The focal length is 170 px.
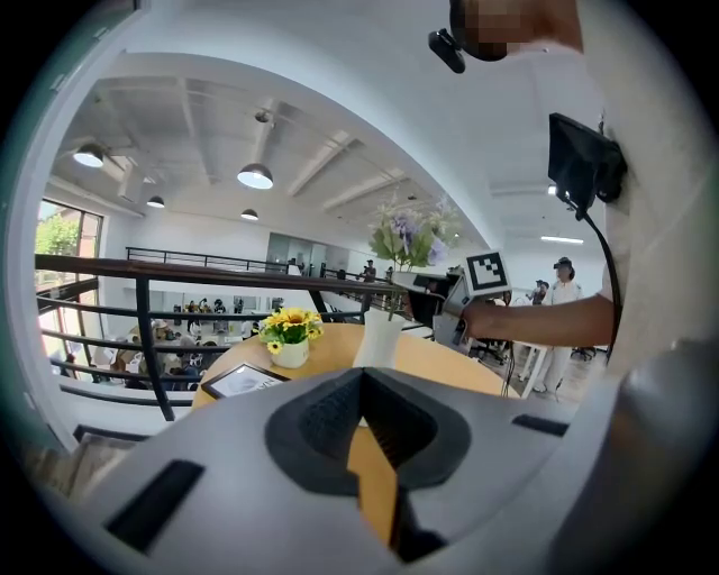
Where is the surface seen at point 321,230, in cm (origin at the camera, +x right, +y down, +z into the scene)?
(-147.2, -219.3, 632.1)

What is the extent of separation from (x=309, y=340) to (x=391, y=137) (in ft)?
4.957

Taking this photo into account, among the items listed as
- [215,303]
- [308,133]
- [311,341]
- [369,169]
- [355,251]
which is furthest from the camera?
[355,251]

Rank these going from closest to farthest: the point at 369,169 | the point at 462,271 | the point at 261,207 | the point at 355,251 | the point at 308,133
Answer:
1. the point at 462,271
2. the point at 308,133
3. the point at 369,169
4. the point at 261,207
5. the point at 355,251

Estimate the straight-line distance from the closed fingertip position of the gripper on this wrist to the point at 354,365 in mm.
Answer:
223

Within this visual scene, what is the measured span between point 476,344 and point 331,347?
2.879m

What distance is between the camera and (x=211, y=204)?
12.277 feet

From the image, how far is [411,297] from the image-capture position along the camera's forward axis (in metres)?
0.321

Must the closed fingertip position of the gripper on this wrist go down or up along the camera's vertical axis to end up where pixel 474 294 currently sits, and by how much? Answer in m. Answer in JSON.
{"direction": "up", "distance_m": 0.043}

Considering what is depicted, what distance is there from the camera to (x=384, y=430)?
7.8cm

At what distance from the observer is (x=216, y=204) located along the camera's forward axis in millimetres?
3818

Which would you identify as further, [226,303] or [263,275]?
[226,303]

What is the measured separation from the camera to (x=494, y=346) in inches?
91.21

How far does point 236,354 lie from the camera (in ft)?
1.426

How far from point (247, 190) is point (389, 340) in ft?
20.131

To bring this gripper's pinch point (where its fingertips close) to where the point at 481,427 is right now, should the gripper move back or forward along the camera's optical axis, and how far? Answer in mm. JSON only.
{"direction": "back", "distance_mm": 67}

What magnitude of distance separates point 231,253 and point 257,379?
5815mm

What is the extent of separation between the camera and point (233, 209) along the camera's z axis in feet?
13.672

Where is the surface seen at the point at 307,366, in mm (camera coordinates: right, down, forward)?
(-157, 238, 469)

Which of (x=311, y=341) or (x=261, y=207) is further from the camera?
(x=261, y=207)

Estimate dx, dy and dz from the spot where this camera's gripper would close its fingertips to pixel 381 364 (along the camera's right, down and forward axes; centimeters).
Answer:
(3.0, 8.3, 17.3)

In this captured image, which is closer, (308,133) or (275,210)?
(308,133)

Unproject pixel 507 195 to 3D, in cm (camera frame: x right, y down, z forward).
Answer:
(331.9, -206.2, 283.5)

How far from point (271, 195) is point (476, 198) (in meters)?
5.671

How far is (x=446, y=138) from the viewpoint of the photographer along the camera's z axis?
1608 millimetres

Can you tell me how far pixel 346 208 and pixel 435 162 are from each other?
15.416 ft

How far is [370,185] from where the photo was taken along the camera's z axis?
165.98 inches
